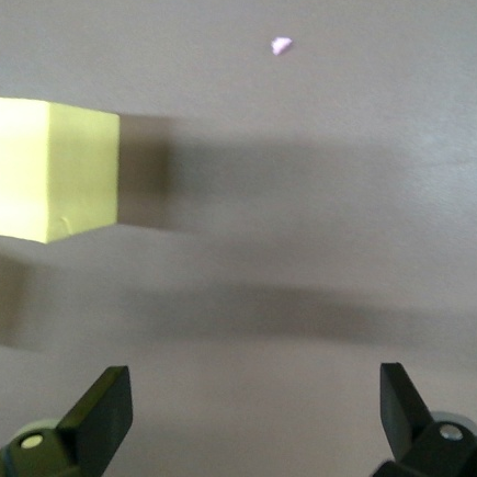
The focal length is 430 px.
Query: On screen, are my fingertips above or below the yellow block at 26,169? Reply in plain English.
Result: In the picture, the fingertips are below the yellow block at 26,169.
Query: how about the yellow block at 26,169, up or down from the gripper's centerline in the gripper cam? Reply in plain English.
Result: Go up to aim at the yellow block at 26,169.
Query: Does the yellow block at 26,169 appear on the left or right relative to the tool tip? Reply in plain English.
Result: Left, that's it.
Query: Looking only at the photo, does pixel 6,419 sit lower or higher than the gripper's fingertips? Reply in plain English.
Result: In the photo, pixel 6,419 appears lower than the gripper's fingertips.
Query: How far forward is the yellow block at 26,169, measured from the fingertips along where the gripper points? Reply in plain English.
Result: That'd be 37 mm.
